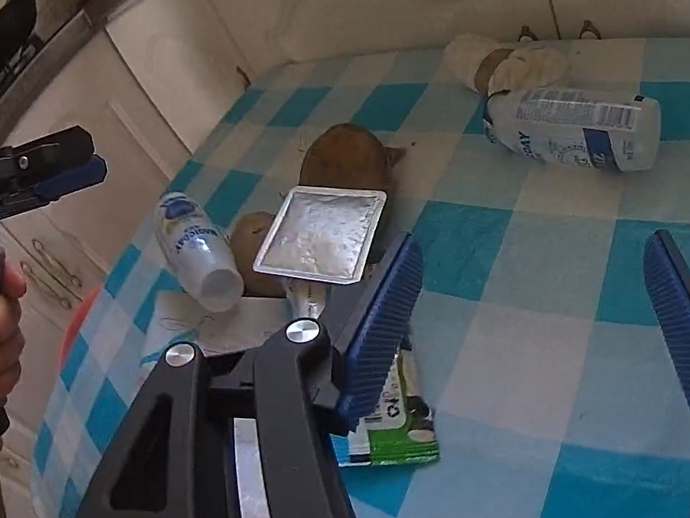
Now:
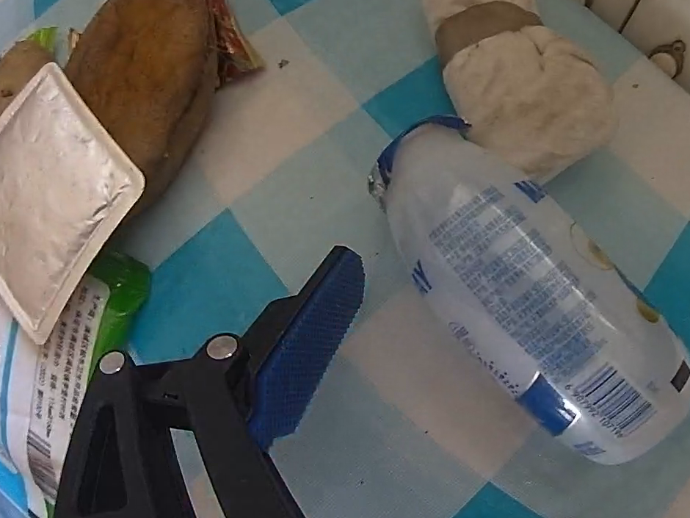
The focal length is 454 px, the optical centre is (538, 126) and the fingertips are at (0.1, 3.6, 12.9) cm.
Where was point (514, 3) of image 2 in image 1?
[499, 48]
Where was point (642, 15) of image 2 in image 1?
[562, 22]
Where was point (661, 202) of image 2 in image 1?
[620, 82]
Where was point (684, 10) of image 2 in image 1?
[575, 4]
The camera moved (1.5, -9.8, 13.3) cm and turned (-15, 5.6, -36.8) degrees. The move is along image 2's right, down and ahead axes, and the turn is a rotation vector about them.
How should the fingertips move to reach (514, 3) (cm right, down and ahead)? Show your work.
Match in image 1: (499, 48)
Lens distortion: small
Without the rotation = (499, 48) rotated by (15, -5.6, 36.8) degrees = (551, -100)
Disparity in y = -100 - 3 = -103 px
Pixels from centre = -100 - 126 = -226 px
Depth = (focal length * move down - pixels from centre * move ahead) / disparity = (454 * (-9.8) - (-226) * 13.3) / (-103) = (-4449.2 - (-3005.8)) / (-103) = -1443.4 / (-103) = 14.0 cm
Right of the camera = (x - centre x) * depth / focal length = (514 - 538) * 14.0 / 454 = -0.7 cm
Down from the camera = (y - centre y) * depth / focal length = (3 - 126) * 14.0 / 454 = -3.8 cm
From the fingertips = (right, down, depth) - fingertips = (-0.7, -3.8, 14.0) - (0.1, 3.6, 12.9) = (-0.8, -7.4, 1.1) cm
Would closing now pinch that exact spot? no
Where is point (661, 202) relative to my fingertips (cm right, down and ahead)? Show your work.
Match in image 1: (620, 82)
Lens distortion: small
Without the rotation = (620, 82) rotated by (15, -5.6, 36.8) degrees = (628, 14)
Disparity in y = 14 - 202 = -188 px
Pixels from centre = 14 - 126 = -112 px
Depth = (focal length * move down - pixels from centre * move ahead) / disparity = (454 * (-9.8) - (-112) * 13.3) / (-188) = (-4449.2 - (-1489.6)) / (-188) = -2959.6 / (-188) = 15.7 cm
Right of the camera ≈ 4.4 cm
Down from the camera ≈ 2.7 cm
From the fingertips = (right, down, depth) - fingertips = (4.4, 2.7, 15.7) - (0.1, 3.6, 12.9) = (4.3, -0.9, 2.8) cm
Would closing now pinch that exact spot? no
